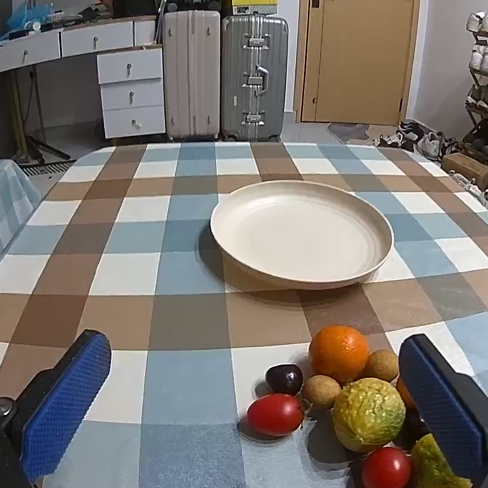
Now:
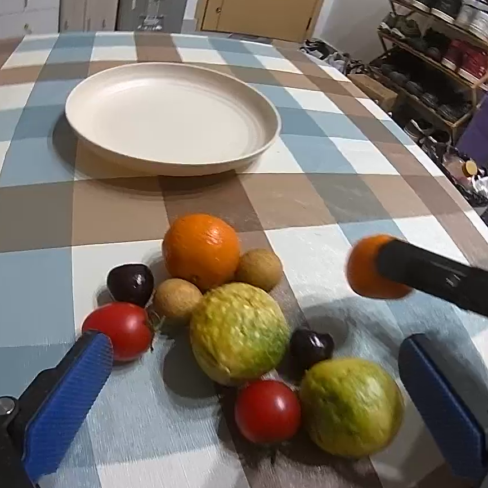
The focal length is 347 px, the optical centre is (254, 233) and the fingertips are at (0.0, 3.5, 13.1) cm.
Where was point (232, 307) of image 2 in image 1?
[367, 396]
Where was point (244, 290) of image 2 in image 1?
[375, 383]
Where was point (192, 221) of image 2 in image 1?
[334, 332]
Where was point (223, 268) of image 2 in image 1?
[357, 366]
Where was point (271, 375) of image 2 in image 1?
[390, 443]
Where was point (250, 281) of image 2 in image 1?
[377, 376]
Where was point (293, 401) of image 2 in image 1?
[406, 462]
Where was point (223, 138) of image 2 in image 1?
[346, 252]
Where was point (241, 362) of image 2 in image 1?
[371, 434]
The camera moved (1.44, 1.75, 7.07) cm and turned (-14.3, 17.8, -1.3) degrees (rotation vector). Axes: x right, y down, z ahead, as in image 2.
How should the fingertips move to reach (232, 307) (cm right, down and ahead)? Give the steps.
Same point in image 1: (367, 396)
Lens distortion: too large to triangulate
Estimated depth ≈ 16.8 cm
Right of the camera = (x - centre x) * depth / focal length = (232 - 254) * 16.8 / 347 = -1.1 cm
Down from the camera = (y - centre y) * depth / focal length = (307 - 233) * 16.8 / 347 = 3.6 cm
Offset = (right, down, depth) - fingertips = (-1.1, 3.6, 16.8) - (0.0, 3.5, 13.1) = (-1.1, 0.1, 3.7) cm
Would closing now pinch that exact spot? no
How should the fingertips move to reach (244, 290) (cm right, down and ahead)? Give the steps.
Same point in image 1: (375, 383)
Lens distortion: too large to triangulate
Estimated depth ≈ 17.9 cm
Right of the camera = (x - centre x) * depth / focal length = (244 - 254) * 17.9 / 347 = -0.5 cm
Down from the camera = (y - centre y) * depth / focal length = (290 - 233) * 17.9 / 347 = 2.9 cm
Offset = (right, down, depth) - fingertips = (-0.5, 2.9, 17.9) - (0.0, 3.5, 13.1) = (-0.5, -0.6, 4.8) cm
Would closing now pinch that exact spot? no
